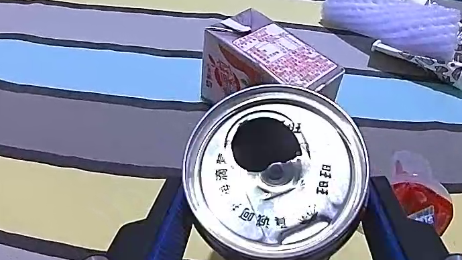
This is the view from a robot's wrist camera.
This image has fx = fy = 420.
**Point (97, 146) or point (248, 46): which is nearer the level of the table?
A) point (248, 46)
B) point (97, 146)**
B

